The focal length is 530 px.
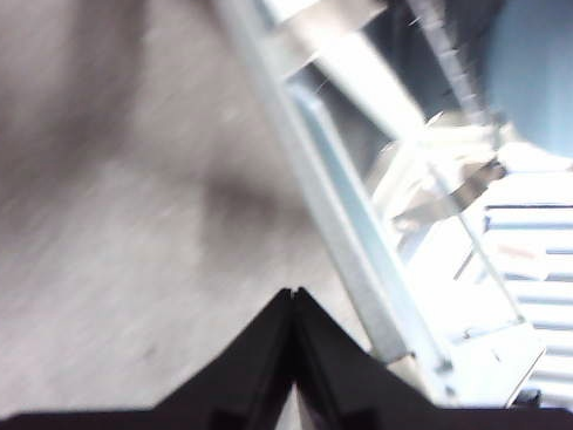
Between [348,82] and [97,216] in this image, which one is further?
[348,82]

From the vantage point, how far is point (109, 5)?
0.177 metres

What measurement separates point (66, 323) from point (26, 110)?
6.4cm

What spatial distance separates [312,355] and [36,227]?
9.9cm

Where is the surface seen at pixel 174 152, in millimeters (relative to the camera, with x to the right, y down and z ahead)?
(-44, -24, 207)

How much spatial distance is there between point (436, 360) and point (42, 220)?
4.75 inches

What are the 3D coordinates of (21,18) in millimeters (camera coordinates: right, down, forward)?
(-74, -55, 149)

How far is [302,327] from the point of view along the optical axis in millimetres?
108

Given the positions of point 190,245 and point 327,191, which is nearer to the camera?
point 327,191

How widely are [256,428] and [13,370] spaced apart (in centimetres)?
9.9

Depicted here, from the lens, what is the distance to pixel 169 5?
0.666 feet

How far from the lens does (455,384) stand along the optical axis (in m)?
0.159

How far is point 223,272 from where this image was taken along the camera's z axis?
23.9 centimetres

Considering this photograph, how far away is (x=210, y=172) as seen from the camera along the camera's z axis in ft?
0.749

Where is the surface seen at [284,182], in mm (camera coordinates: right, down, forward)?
(-1, -18, 288)

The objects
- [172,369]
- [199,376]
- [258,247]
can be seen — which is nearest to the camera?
[199,376]

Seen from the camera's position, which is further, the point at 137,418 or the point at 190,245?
the point at 190,245

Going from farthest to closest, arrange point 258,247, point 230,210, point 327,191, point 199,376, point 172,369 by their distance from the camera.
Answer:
point 258,247, point 230,210, point 172,369, point 327,191, point 199,376

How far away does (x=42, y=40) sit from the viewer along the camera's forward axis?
0.510 feet

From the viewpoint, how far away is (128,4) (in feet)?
0.605

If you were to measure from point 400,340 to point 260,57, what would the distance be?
0.084 metres

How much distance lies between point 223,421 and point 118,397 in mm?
137

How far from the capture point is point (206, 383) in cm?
8.7
